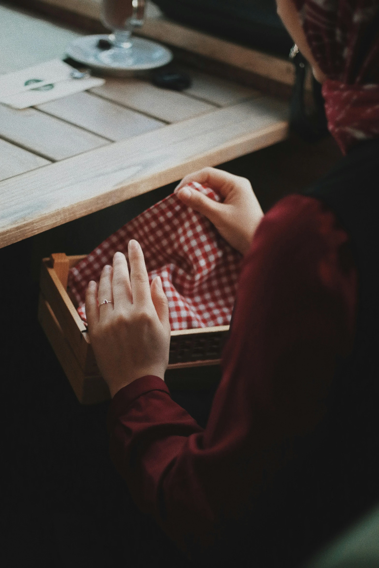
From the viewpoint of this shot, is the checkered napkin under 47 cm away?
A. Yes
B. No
B
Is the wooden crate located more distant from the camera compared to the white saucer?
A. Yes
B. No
B
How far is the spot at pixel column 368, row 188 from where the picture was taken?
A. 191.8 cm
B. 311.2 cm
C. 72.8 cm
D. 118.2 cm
C
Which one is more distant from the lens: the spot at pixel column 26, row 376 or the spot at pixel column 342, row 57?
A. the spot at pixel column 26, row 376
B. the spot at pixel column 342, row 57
A
